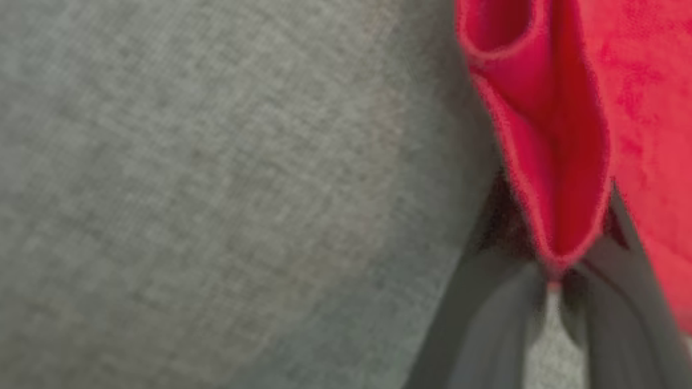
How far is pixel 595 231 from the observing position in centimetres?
7.5

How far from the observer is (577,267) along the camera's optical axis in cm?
7.4

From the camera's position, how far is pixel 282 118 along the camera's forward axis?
80mm

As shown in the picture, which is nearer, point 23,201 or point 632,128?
point 23,201

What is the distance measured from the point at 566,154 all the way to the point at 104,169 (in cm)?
5.2

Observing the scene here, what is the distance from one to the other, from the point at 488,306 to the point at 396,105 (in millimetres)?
29

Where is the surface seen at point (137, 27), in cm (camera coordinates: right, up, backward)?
(-2.1, 1.7, -7.3)

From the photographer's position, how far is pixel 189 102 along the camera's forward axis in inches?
3.00

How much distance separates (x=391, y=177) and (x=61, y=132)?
0.118 ft

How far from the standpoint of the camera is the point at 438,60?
0.283 feet

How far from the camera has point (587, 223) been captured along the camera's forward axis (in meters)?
0.075

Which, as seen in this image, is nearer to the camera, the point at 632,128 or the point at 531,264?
the point at 531,264

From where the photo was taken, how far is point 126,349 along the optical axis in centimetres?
8.0

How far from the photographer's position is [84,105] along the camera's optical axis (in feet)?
0.239

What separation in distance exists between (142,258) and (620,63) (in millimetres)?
71

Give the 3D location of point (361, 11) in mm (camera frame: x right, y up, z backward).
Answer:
(2, 23, -81)

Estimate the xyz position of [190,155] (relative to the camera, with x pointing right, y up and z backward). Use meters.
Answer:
(-0.016, 0.004, -0.077)

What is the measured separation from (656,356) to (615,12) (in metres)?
0.057

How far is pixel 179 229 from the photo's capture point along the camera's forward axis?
0.079 metres

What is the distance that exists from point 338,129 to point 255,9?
0.055 ft

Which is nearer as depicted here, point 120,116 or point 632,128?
point 120,116
